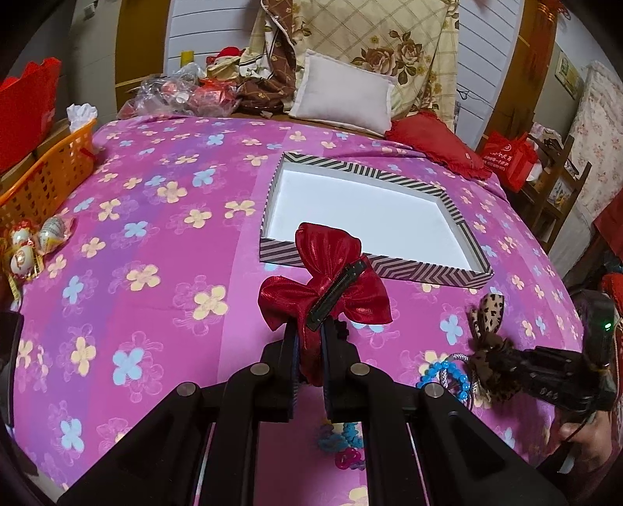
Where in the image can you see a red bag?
(510, 160)

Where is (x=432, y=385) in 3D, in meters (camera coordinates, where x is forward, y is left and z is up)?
(0.062, -0.039, -0.040)

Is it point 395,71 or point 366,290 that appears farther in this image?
point 395,71

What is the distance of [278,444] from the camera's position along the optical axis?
0.145 meters

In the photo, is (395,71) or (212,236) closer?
(212,236)

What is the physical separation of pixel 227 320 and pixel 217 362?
4.3 cm

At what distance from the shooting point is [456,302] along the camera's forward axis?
0.909 feet

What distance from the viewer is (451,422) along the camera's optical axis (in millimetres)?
48

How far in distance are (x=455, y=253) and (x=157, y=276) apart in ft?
1.401

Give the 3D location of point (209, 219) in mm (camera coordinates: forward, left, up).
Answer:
(294, 136, 55)

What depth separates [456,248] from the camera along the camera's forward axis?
0.355 meters

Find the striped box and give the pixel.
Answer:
(377, 266)

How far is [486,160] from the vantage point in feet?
3.274

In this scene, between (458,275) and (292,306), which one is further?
(458,275)

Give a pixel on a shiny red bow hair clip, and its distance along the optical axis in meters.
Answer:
(325, 286), 0.125 meters

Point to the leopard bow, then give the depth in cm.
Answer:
[487, 315], 23.0 cm

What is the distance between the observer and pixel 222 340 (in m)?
0.196

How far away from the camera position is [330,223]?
1.076 ft

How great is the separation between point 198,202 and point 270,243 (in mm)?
158

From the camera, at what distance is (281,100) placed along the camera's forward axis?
0.746m

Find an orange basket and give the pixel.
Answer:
(43, 175)

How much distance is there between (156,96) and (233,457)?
0.941m
